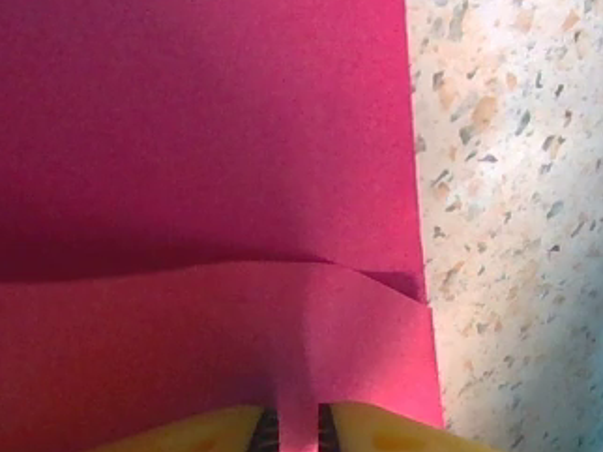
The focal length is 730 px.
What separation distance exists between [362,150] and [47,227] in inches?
1.40

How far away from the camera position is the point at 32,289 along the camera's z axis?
66mm

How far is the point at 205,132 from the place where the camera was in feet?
0.227

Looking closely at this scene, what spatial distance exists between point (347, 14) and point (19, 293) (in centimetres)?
4.1

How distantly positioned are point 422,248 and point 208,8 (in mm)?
48

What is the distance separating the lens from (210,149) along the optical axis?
0.070m

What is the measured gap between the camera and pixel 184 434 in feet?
0.260

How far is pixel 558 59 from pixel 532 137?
0.038ft

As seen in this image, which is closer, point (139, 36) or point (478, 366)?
point (139, 36)

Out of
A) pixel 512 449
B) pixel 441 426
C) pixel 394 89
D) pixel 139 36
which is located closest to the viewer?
pixel 139 36

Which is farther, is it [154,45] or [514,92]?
[514,92]

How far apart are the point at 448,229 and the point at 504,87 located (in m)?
0.021

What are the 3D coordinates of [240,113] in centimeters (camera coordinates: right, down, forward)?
(-0.6, -1.1, 7.1)

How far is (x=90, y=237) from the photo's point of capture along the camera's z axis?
0.221 ft

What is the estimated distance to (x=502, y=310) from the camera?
0.388 ft

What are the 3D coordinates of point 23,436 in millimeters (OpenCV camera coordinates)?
(-27, 20, 72)

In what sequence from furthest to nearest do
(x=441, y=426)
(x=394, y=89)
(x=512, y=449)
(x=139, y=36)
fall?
(x=512, y=449) > (x=441, y=426) > (x=394, y=89) > (x=139, y=36)

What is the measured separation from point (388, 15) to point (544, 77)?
34 millimetres

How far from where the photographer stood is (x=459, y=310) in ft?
0.363

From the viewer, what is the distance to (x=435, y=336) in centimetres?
11.0

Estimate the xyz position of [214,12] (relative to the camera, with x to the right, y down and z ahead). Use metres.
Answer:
(-0.008, -0.019, 0.064)

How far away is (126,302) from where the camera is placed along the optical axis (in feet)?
0.238

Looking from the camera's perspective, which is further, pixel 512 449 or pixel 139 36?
pixel 512 449
